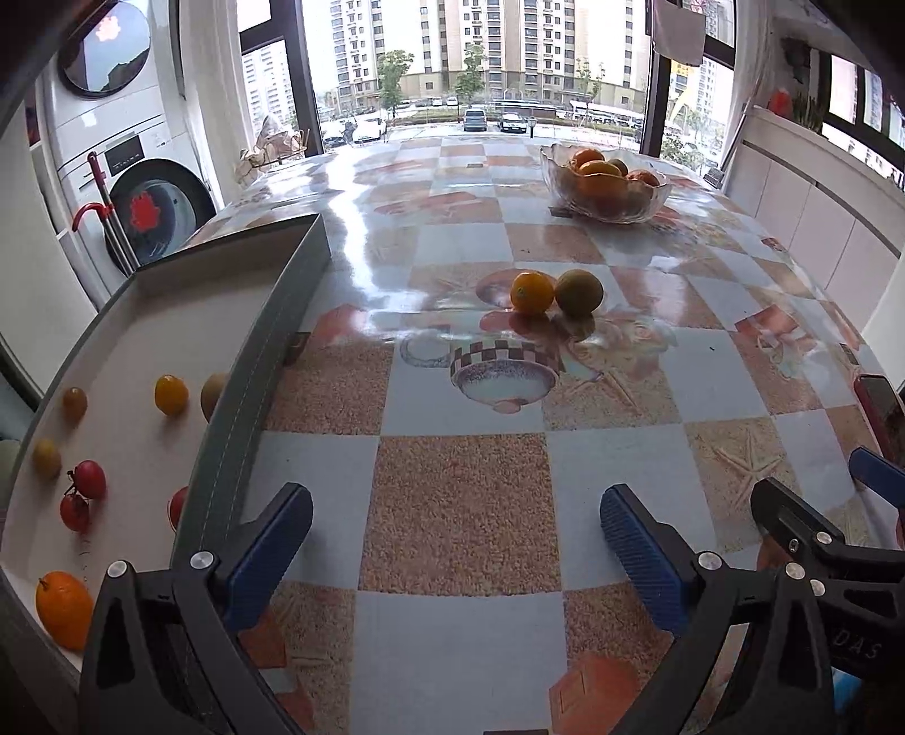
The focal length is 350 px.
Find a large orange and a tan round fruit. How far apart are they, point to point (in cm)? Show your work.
Large orange: pixel (532, 289), depth ≈ 16.9 cm
Tan round fruit: pixel (580, 292), depth ≈ 16.8 cm
Difference across the image ≈ 2.5 cm
Depth difference = 16.9 − 16.8 = 0.1 cm
Total distance = √(difference across the image² + depth difference²) = √(2.5² + 0.1²) = 2.5 cm
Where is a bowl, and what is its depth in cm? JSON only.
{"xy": [608, 197], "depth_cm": 23.4}
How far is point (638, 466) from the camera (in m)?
0.122
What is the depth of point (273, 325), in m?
0.149
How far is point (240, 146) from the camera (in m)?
1.085
